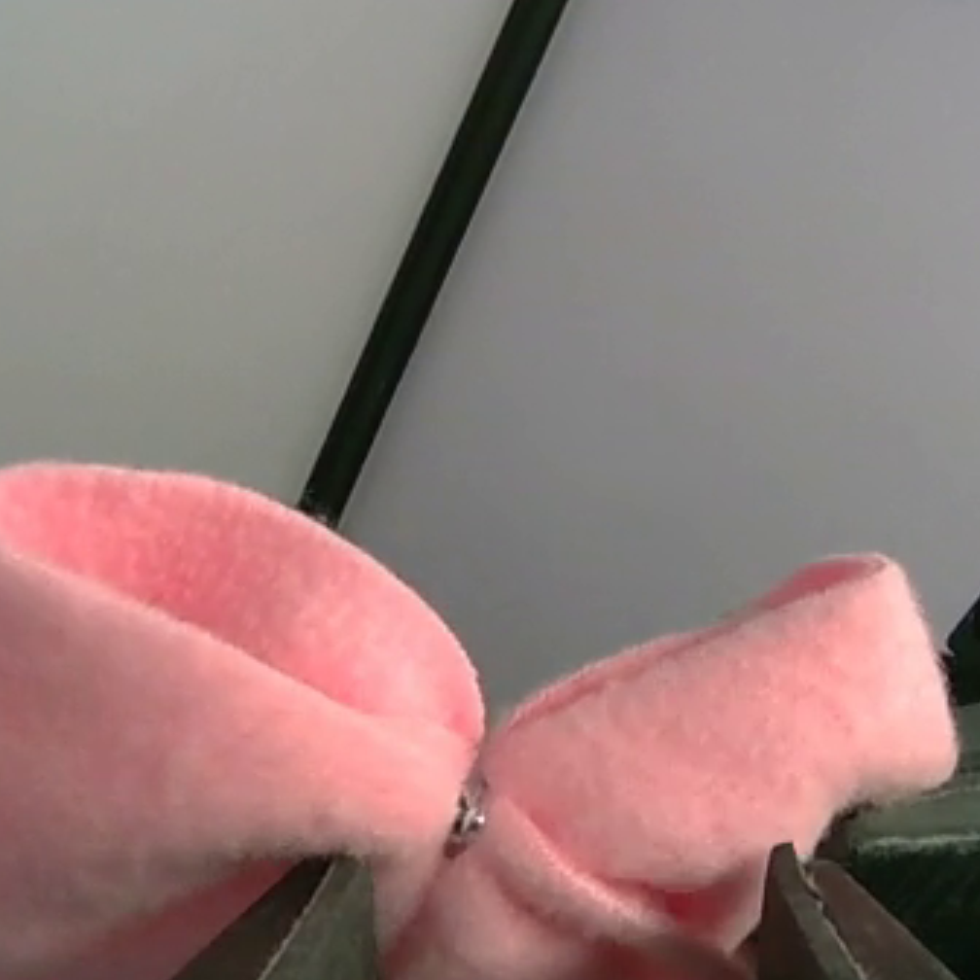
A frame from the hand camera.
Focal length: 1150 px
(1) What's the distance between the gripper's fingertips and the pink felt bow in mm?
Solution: 38 millimetres
